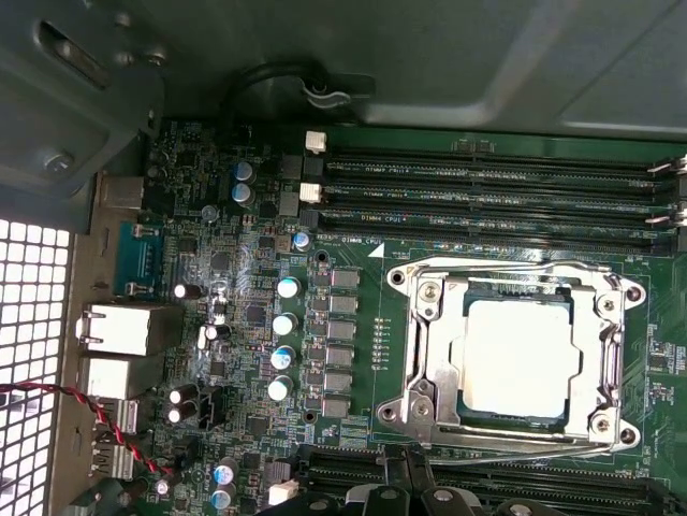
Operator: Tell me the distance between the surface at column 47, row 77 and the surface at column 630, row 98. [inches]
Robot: approx. 6.9 in
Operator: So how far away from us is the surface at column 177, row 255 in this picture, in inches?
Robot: approx. 7.3 in
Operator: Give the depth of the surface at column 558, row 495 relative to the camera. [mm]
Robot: approx. 164 mm
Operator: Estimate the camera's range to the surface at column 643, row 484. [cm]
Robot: approx. 16.3 cm
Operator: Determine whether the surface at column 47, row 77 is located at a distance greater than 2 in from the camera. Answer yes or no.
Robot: yes
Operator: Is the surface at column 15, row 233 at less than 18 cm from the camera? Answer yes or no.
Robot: yes
